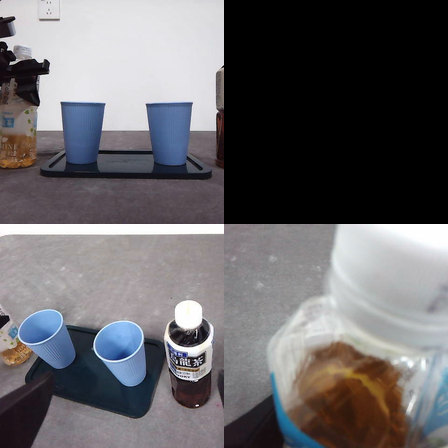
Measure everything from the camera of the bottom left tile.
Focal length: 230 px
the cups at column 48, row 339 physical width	3.0 inches
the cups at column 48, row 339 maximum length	4.7 inches
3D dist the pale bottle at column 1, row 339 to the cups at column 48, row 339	4.5 inches
